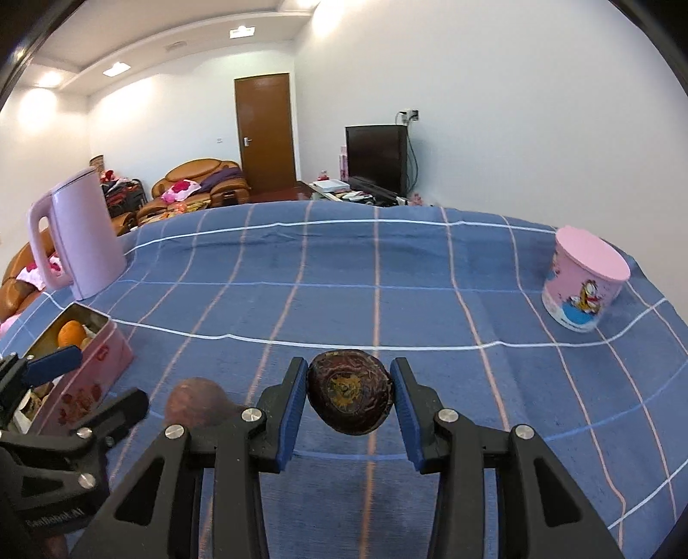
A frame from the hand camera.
Input: What's the depth to the point at 450,193?
Output: approximately 1.27 m
Input: Give me the direct distance from the point at 432,173 to the point at 219,87.
Output: approximately 3.72 m
Input: does the point at 292,139 sit closer to the lens than the point at 226,379 does
Yes or no?
Output: no
Input: Distance between the point at 331,237 and the point at 292,139 please
Output: approximately 4.28 m
Input: Need to know the nearer one: the point at 219,87 or the point at 432,173.
Output: the point at 432,173
Input: what depth is the point at 331,237 at
Output: approximately 0.32 m
